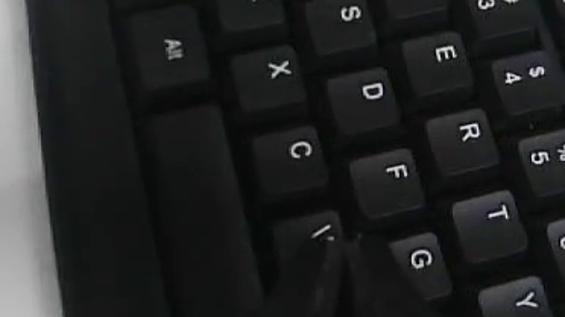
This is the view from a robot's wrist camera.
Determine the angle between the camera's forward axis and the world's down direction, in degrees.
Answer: 14 degrees
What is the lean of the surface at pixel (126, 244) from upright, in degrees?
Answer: 81 degrees
